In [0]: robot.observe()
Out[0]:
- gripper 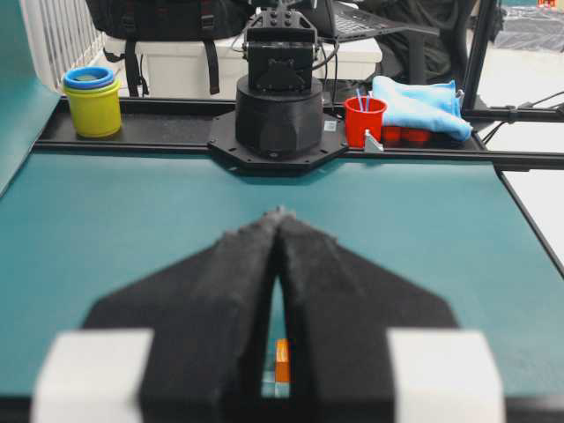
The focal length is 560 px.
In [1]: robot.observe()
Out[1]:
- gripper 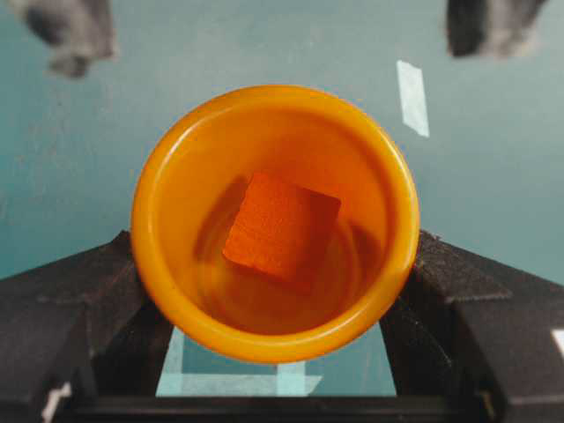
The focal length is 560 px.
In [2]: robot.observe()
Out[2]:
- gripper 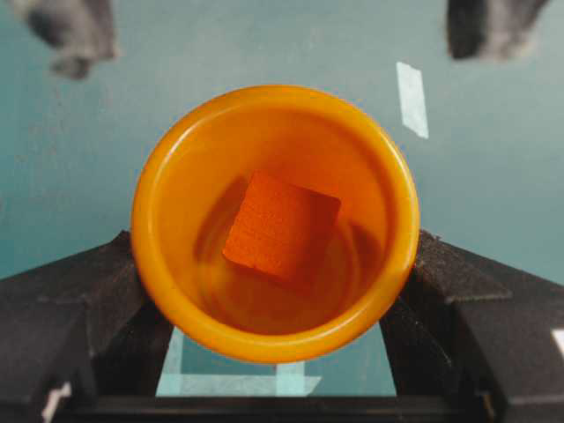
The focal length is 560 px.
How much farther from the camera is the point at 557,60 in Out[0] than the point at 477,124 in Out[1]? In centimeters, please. 265.8
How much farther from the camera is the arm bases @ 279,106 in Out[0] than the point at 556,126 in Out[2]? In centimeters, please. 23.9
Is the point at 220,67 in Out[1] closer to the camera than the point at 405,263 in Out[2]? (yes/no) no
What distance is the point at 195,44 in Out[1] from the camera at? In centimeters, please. 29.4
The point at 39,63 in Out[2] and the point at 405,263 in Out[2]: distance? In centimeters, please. 25.0
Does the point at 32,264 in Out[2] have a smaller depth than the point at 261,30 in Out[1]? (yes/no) yes
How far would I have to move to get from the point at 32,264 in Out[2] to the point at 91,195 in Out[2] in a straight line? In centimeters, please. 4.1
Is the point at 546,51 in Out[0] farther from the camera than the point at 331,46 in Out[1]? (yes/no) yes
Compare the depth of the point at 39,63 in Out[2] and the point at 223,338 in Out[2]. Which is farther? point at 39,63 in Out[2]
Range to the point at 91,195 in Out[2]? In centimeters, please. 26.7
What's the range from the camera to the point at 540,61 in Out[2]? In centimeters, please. 28.9
